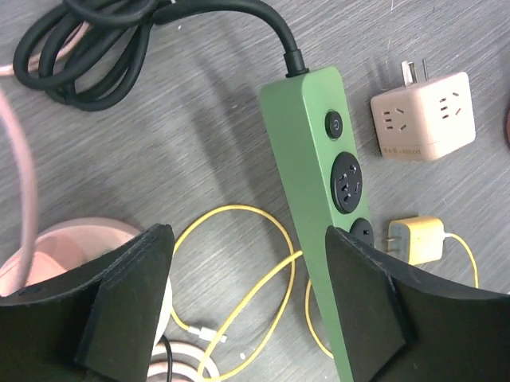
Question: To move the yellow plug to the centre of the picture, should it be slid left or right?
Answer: Left.

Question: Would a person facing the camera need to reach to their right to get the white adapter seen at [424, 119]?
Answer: No.

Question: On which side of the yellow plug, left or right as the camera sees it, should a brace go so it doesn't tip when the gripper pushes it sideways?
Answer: Right.

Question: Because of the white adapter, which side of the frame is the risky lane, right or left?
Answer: Right.

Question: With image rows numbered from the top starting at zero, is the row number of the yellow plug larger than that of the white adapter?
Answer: Yes.

